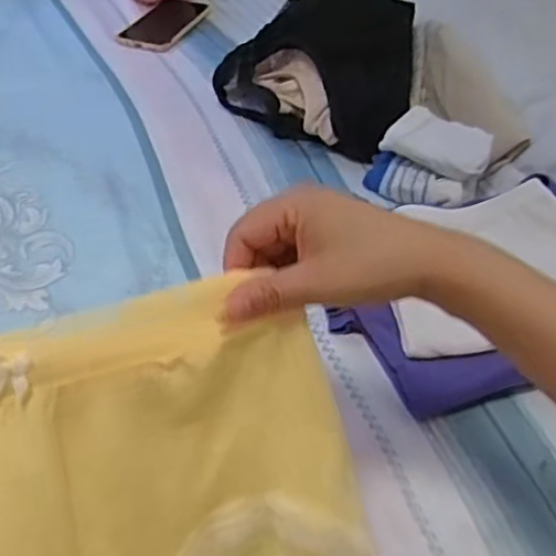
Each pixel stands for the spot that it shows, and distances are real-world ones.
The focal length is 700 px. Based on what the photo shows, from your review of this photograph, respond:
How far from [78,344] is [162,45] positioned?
65.8 cm

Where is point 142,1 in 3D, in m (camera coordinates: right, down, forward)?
(-0.197, -0.403, 0.977)

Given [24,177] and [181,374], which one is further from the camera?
[24,177]

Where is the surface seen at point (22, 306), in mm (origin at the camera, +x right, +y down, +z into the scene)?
(-210, 23, 567)

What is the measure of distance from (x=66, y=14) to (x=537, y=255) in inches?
27.07

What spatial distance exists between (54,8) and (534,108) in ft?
2.103

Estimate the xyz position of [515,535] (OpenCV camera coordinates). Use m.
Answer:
(0.149, 0.160, 0.470)

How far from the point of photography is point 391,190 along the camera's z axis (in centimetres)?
69.2

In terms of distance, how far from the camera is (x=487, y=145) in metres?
0.671

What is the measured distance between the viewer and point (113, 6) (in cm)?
96.1

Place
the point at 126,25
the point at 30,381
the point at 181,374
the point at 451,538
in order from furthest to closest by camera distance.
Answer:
the point at 126,25 > the point at 451,538 > the point at 181,374 > the point at 30,381

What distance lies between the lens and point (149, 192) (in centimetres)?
67.2

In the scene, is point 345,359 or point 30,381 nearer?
point 30,381

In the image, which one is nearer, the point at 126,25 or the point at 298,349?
the point at 298,349

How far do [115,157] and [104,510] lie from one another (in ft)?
1.402

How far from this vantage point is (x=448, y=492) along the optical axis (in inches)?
19.03

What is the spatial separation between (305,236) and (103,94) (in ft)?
1.660

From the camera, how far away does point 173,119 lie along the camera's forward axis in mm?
754

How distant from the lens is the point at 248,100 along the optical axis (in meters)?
0.776

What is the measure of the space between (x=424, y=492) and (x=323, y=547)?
0.121m

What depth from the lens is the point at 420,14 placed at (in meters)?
0.856

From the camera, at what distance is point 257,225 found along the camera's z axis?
14.33 inches

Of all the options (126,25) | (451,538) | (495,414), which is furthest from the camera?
(126,25)
